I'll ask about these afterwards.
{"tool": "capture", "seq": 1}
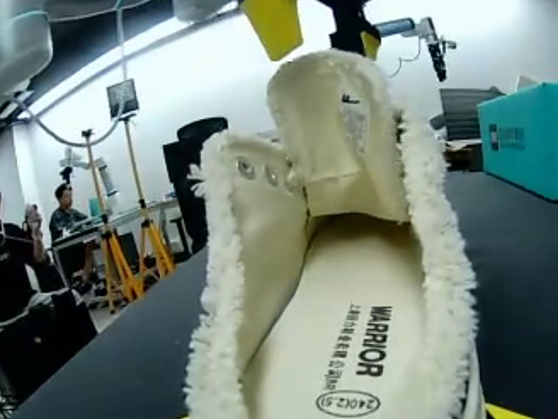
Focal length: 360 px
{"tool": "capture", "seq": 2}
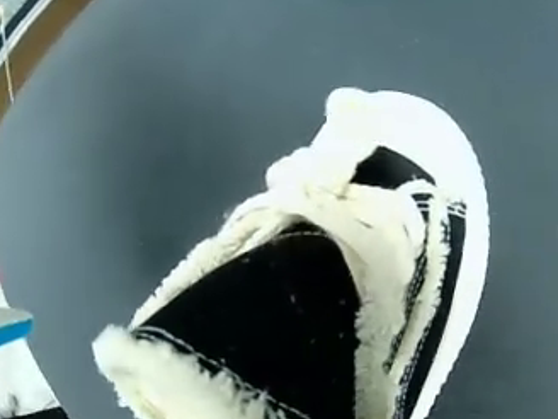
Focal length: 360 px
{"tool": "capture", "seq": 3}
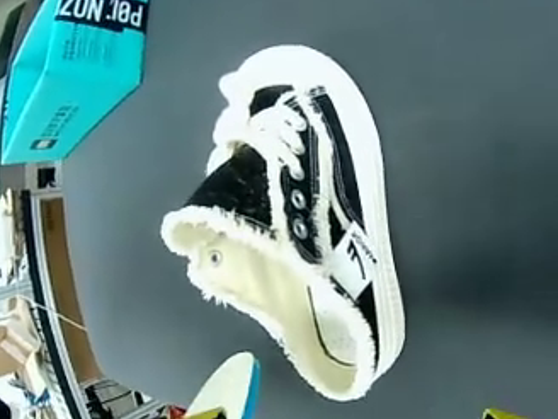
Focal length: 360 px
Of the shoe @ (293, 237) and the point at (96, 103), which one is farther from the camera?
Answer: That would be the point at (96, 103).
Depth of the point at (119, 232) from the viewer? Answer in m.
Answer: 0.49 metres or so.
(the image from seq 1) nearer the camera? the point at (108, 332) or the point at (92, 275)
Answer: Going with the point at (108, 332).
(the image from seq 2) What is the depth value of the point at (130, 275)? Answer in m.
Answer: Approximately 0.27 metres.
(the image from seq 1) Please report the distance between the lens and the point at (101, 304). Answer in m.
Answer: Approximately 3.38 metres.
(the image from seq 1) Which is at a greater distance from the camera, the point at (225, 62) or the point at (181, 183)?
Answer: Probably the point at (225, 62).
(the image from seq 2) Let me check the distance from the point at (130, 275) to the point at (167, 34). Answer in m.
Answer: Around 0.25 metres.
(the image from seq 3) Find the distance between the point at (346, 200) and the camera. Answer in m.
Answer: 0.22 metres.
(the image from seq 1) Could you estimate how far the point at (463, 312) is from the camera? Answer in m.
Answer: 0.07 metres, roughly.
